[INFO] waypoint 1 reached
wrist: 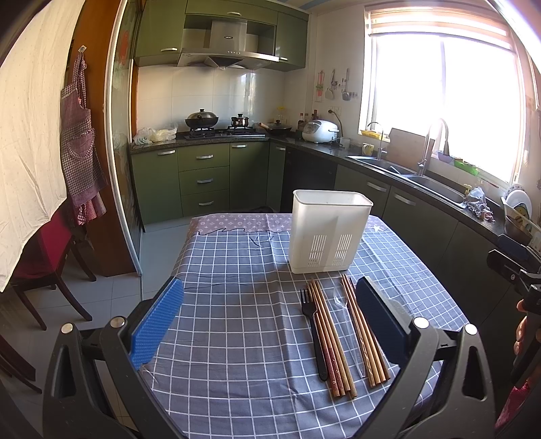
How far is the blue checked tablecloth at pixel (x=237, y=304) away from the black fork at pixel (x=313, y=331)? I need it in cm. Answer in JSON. {"estimate_cm": 13.5}
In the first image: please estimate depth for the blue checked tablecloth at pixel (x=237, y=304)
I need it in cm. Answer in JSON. {"estimate_cm": 33.4}
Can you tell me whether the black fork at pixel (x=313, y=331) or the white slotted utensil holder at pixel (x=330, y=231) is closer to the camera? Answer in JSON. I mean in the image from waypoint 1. {"estimate": "black fork"}
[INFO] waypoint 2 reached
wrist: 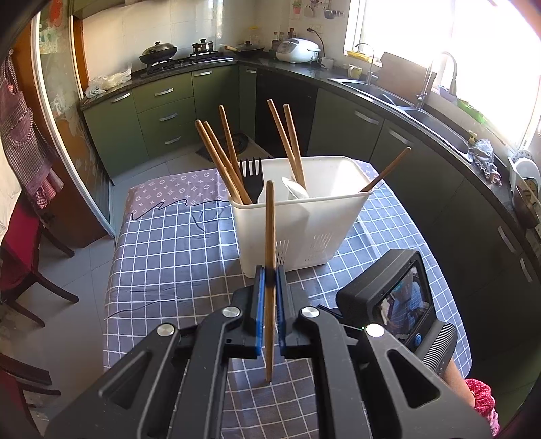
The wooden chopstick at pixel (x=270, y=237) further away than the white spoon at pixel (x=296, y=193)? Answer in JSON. {"estimate": false}
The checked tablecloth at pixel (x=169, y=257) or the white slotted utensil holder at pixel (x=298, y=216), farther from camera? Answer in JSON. {"estimate": "checked tablecloth"}
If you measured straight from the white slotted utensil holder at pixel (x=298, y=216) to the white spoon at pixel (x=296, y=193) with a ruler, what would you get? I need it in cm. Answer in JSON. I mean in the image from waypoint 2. {"estimate_cm": 2.2}
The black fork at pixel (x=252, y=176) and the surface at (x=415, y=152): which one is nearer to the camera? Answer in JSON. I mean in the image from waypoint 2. {"estimate": "black fork at pixel (x=252, y=176)"}
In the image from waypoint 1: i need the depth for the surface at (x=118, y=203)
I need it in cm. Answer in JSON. {"estimate_cm": 98.2}
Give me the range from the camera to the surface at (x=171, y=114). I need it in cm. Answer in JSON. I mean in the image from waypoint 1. {"estimate_cm": 177.8}
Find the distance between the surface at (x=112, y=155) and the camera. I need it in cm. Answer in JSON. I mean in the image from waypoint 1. {"estimate_cm": 86.3}
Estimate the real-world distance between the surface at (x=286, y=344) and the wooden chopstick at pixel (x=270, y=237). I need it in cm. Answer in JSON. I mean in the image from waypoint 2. {"estimate_cm": 6.2}
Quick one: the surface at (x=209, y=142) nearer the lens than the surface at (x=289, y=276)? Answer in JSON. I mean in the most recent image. {"estimate": true}
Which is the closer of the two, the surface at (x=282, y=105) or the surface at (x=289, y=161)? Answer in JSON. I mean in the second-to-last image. {"estimate": "surface at (x=289, y=161)"}
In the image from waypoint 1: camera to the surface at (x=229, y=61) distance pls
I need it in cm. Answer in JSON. {"estimate_cm": 155.3}
